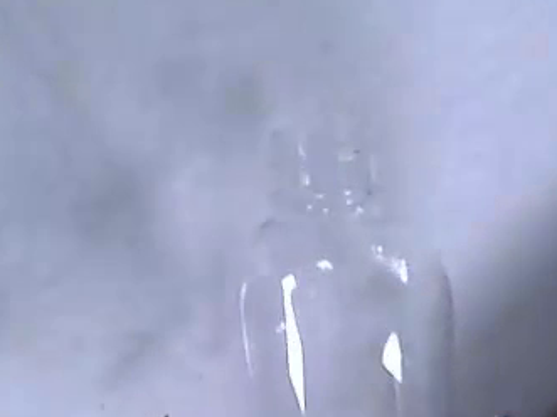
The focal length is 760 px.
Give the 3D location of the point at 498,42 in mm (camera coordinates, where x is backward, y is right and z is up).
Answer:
(-181, 50, 37)

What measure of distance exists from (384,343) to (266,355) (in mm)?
29

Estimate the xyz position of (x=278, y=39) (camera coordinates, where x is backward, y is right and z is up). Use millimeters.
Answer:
(-165, 0, 35)

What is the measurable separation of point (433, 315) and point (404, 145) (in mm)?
42

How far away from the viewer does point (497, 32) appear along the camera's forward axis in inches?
7.11

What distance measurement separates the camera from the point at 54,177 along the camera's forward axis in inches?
6.17

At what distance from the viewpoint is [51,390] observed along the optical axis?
0.538 ft

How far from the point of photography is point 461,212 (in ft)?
0.608

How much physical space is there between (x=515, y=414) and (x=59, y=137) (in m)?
0.133

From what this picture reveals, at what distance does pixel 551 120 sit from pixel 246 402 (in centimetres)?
9.9

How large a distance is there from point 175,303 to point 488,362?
0.269 ft

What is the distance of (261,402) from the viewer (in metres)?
0.177

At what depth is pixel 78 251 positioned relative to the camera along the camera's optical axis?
160 mm

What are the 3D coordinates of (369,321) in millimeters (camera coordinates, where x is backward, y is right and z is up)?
(-180, 22, -27)

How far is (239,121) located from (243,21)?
0.067ft

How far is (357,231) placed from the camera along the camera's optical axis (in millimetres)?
177

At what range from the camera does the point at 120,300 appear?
16.4cm

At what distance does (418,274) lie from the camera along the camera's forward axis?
0.601 feet
